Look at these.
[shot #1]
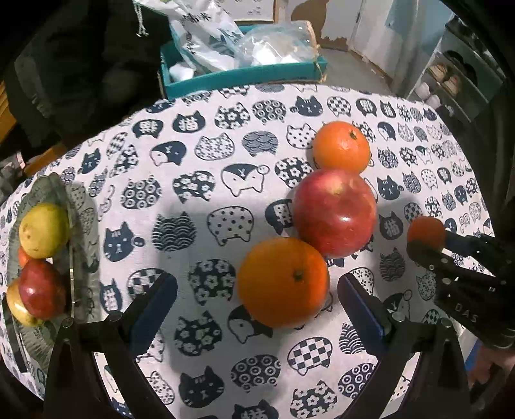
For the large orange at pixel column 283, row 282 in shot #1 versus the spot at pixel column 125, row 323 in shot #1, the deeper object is the large orange at pixel column 283, row 282 in shot #1.
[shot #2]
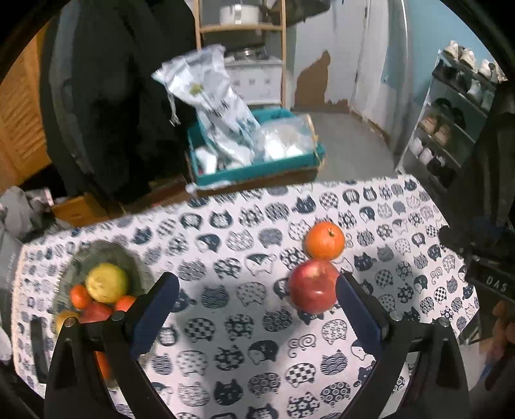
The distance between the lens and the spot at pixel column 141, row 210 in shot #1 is 15.7 cm.
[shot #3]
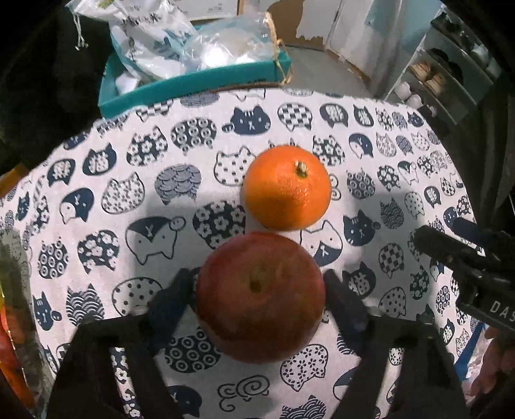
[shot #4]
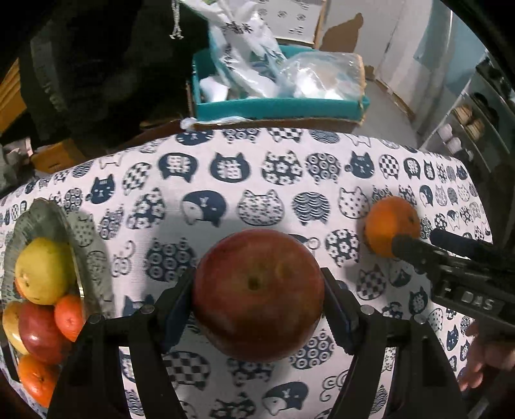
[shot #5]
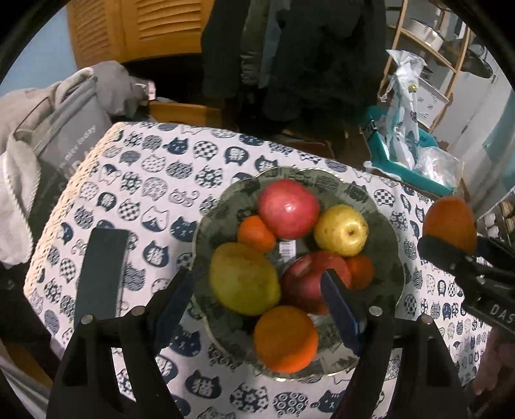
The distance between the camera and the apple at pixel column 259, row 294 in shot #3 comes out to 7.9 cm.
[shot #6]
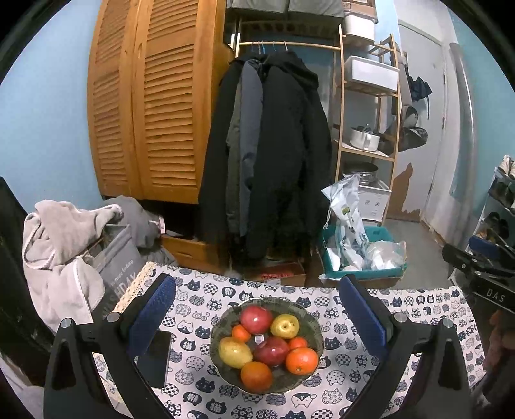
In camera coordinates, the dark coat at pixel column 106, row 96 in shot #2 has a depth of 29.3 cm.
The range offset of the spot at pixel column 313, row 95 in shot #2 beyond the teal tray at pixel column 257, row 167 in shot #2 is 93.5 cm.
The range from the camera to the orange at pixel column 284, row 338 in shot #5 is 13.6 cm.
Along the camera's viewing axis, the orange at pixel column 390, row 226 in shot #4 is 14.4 cm out.
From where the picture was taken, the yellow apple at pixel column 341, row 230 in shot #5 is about 18.6 cm away.
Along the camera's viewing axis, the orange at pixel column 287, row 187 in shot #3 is 11.5 cm out.
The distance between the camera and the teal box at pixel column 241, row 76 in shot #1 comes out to 30.1 cm.
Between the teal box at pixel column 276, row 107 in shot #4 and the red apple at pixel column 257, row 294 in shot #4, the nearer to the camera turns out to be the red apple.
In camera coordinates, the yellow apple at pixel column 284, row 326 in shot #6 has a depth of 36.5 cm.
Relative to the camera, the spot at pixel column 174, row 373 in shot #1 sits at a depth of 11.0 cm.
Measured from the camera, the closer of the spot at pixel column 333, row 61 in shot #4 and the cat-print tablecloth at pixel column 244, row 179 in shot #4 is the cat-print tablecloth at pixel column 244, row 179 in shot #4.
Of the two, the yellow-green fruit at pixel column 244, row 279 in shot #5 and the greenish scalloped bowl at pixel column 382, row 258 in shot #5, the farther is the greenish scalloped bowl.
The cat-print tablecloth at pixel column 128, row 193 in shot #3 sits 14.0 cm from the camera.
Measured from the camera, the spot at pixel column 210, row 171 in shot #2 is 49.4 cm away.
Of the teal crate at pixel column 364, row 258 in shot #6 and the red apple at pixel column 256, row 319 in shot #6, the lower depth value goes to the red apple.
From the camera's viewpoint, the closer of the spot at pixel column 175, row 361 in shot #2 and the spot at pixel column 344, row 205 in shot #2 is the spot at pixel column 175, row 361 in shot #2.
